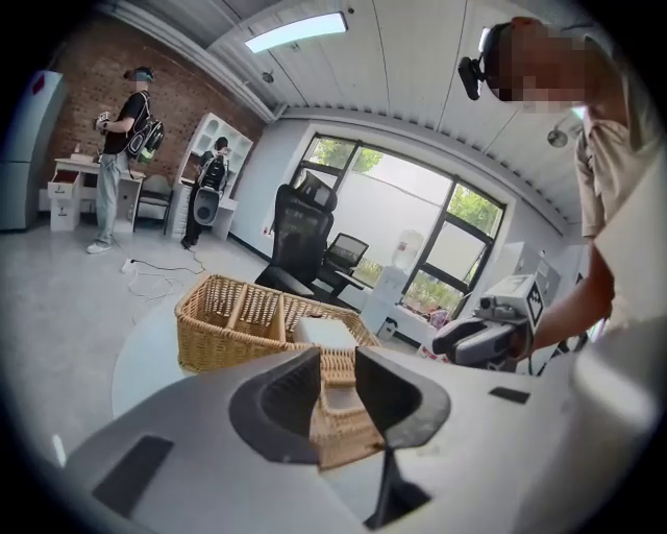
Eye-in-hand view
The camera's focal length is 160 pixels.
Prompt: Which is further into the scene, point (454, 162) or point (230, 237)?
Response: When point (454, 162) and point (230, 237) are compared by camera distance, the farther is point (230, 237).

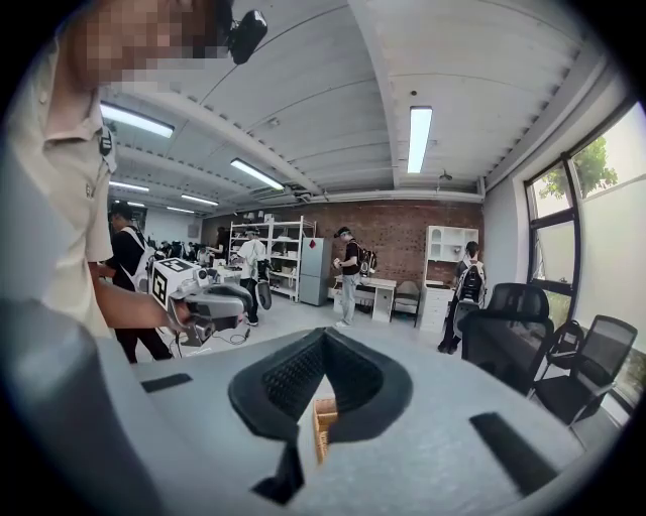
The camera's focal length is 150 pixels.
Prompt: Which is further into the scene, point (353, 273) or point (342, 191)?
Response: When point (353, 273) and point (342, 191) are compared by camera distance, the farther is point (342, 191).

